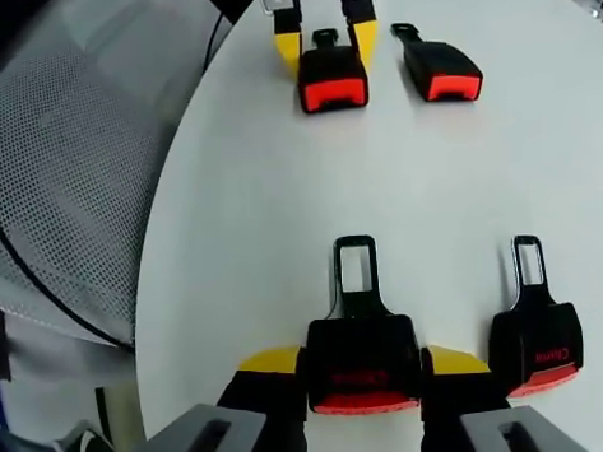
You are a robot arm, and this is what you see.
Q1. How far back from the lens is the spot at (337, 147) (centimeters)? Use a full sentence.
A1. The range from the camera to the spot at (337, 147) is 18.0 centimeters.

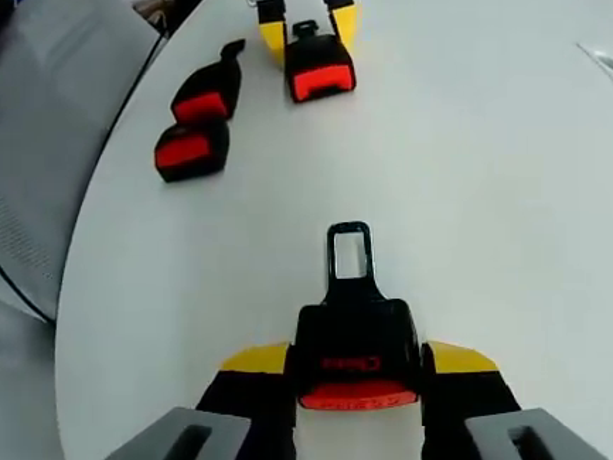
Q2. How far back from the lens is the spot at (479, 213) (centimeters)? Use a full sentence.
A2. The range from the camera to the spot at (479, 213) is 15.2 centimeters.

